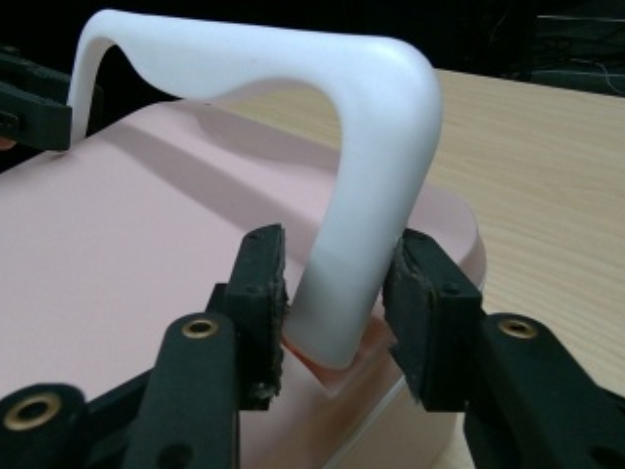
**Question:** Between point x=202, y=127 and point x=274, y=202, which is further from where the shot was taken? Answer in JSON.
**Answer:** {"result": "point x=202, y=127"}

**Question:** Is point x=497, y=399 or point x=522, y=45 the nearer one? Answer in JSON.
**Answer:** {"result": "point x=497, y=399"}

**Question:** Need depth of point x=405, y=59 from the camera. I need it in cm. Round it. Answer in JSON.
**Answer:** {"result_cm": 8}

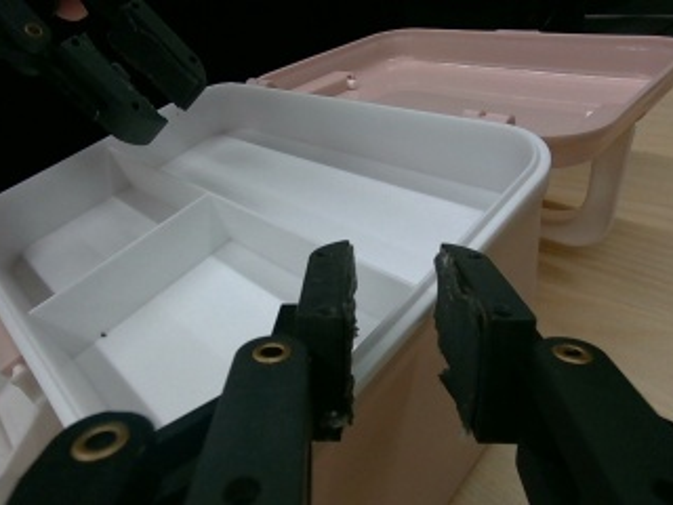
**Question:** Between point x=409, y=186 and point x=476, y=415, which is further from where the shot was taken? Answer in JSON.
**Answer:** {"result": "point x=409, y=186"}

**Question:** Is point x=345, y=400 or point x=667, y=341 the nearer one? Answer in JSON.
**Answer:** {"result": "point x=345, y=400"}

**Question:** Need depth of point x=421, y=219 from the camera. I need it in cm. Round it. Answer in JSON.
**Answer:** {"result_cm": 19}

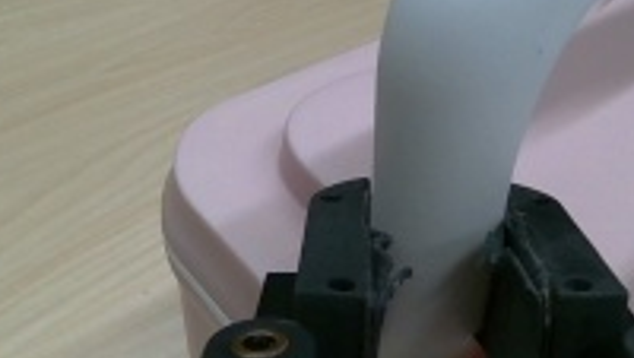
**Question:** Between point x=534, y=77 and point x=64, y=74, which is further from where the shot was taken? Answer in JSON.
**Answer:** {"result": "point x=64, y=74"}

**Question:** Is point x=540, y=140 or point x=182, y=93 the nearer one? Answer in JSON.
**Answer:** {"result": "point x=540, y=140"}

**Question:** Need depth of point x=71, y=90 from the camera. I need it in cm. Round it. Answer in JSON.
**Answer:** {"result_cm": 38}

